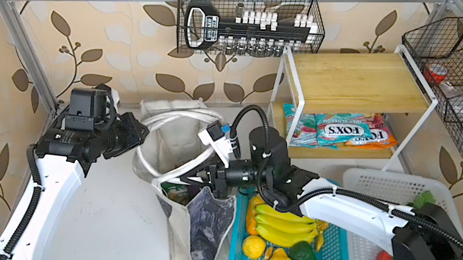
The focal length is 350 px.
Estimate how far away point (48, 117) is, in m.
1.26
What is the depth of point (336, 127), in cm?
88.6
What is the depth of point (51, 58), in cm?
111.5
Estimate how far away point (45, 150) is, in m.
0.53
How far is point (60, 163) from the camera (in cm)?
51.7
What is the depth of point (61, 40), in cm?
106.5
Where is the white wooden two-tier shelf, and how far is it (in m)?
(348, 83), 0.811 m
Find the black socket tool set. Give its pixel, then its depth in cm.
(242, 32), 86.7 cm
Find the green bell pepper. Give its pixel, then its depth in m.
(302, 253), 0.833 m
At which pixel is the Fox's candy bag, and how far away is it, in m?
(332, 130), 0.885 m
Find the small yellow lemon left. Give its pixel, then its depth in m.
(253, 246), 0.856 m
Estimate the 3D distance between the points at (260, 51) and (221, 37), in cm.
11.2
